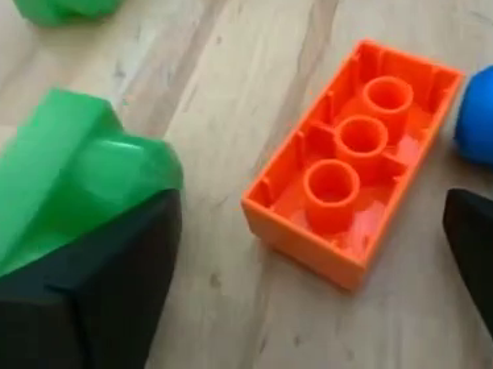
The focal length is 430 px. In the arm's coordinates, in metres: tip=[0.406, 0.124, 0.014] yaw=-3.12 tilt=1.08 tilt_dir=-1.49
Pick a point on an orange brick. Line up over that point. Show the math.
Orange brick: at (356, 158)
Going straight down, the gripper lands at: (314, 206)
Error right in the image ≈ 0.011 m
Error up in the image ≈ 0.005 m
Image right, in the arm's axes = (cos(yaw), sin(yaw)) = (cos(-3.12), sin(-3.12)) = (-1.000, -0.022)
Image up, in the arm's axes = (-sin(yaw), cos(yaw)) = (0.022, -1.000)
Move = error right × image right + error up × image up = 0.011 × (-1.000, -0.022) + 0.005 × (0.022, -1.000) = (-0.011, -0.005) m
New position = tip + move = (0.406, 0.124) + (-0.011, -0.005) = (0.395, 0.119) m
Length of the move = √((-0.011)² + (-0.005)²) = 0.012 m
Already lined up (within 0.02 m)? 0.012 < 0.02, so yes
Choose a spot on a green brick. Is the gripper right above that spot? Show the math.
Green brick: at (33, 198)
Going straight down, the gripper lands at: (314, 206)
Error right in the image ≈ -0.063 m
Error up in the image ≈ -0.006 m
Image right, in the arm's axes = (cos(yaw), sin(yaw)) = (cos(-3.12), sin(-3.12)) = (-1.000, -0.022)
Image up, in the arm's axes = (-sin(yaw), cos(yaw)) = (0.022, -1.000)
Move = error right × image right + error up × image up = -0.063 × (-1.000, -0.022) + (-0.006) × (0.022, -1.000) = (0.063, 0.007) m
New position = tip + move = (0.406, 0.124) + (0.063, 0.007) = (0.469, 0.131) m
Length of the move = √(0.063² + 0.007²) = 0.063 m
Lined up (within 0.02 m)? 0.063 ≥ 0.02, so no
